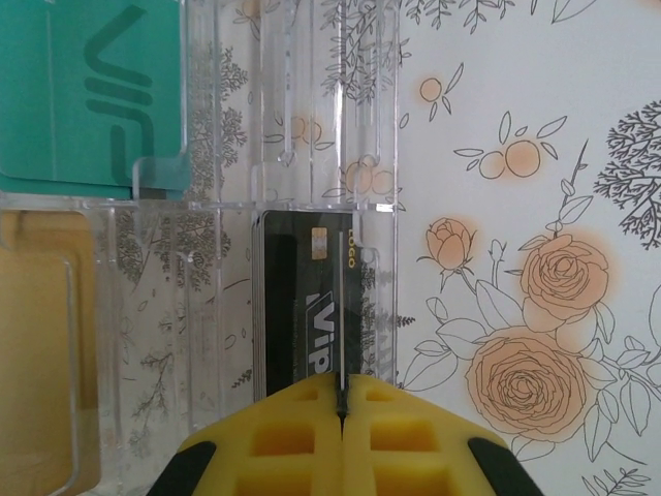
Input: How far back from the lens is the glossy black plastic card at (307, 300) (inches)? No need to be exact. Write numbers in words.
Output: five inches
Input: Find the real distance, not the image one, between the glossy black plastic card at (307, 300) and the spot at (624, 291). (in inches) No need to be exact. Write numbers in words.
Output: four inches
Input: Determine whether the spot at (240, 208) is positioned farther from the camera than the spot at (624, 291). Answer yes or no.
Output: yes
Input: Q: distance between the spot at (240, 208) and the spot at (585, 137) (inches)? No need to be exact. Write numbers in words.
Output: six inches
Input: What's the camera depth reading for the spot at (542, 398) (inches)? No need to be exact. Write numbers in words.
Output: six inches
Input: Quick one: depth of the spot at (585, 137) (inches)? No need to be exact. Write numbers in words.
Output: five inches
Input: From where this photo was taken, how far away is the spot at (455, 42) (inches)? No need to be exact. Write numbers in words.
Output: six inches
